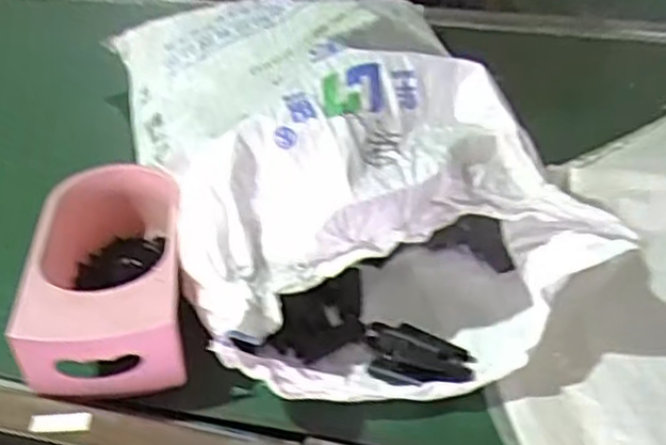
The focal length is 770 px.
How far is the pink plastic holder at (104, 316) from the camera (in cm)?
82.2
